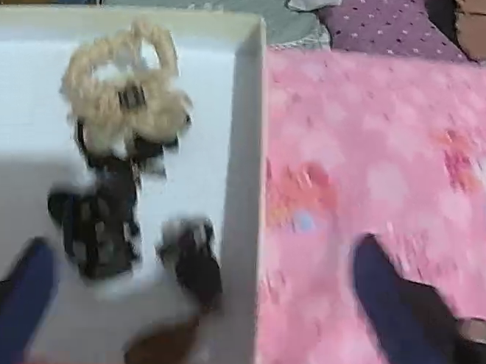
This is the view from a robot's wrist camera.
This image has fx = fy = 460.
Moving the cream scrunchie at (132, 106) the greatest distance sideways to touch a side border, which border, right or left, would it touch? right
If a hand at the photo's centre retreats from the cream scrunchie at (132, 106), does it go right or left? right
